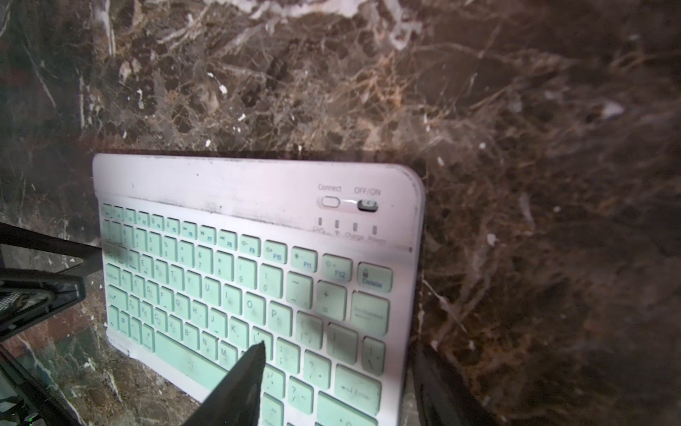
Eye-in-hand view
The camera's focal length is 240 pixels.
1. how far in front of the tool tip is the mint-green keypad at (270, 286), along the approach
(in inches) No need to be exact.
1 in more.
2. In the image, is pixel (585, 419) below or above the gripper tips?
In the image, pixel (585, 419) is below the gripper tips.
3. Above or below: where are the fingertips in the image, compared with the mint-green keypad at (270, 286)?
The fingertips appear below the mint-green keypad at (270, 286) in the image.
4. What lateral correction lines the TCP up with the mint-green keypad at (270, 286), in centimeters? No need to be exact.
Best guess: 3 cm to the left.
